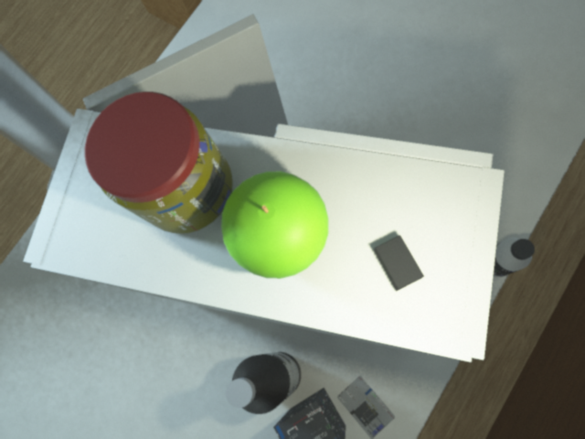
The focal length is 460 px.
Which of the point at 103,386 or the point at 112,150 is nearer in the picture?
the point at 112,150

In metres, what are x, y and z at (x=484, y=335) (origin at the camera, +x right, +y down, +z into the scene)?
(0.148, 0.089, 0.350)

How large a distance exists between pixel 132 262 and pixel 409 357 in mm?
539

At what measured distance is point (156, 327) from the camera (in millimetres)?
839

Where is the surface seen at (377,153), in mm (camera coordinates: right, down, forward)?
(75, -58, 400)

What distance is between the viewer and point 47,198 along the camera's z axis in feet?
1.404

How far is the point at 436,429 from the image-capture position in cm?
152.1

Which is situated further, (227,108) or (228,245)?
(227,108)

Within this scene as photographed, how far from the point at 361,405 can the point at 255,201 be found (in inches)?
22.22

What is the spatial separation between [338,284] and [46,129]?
0.420 meters

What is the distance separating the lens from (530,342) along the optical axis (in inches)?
61.16

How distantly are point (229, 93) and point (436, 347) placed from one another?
0.356 metres

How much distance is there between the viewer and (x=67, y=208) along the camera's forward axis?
42.3cm

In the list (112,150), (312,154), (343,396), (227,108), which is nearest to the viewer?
(112,150)

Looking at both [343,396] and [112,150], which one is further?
[343,396]

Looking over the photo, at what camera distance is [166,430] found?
791 mm

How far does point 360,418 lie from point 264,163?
1.750ft

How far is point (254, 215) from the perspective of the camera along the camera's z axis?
319 mm

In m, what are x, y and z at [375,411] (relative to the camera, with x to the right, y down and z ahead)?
(0.138, 0.319, 0.757)

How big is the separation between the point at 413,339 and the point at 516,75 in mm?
727

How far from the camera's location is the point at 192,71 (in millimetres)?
470

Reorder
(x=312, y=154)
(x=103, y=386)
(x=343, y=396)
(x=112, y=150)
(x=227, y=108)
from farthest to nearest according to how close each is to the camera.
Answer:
(x=103, y=386) → (x=343, y=396) → (x=227, y=108) → (x=312, y=154) → (x=112, y=150)

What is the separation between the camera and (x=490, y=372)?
1.545 m
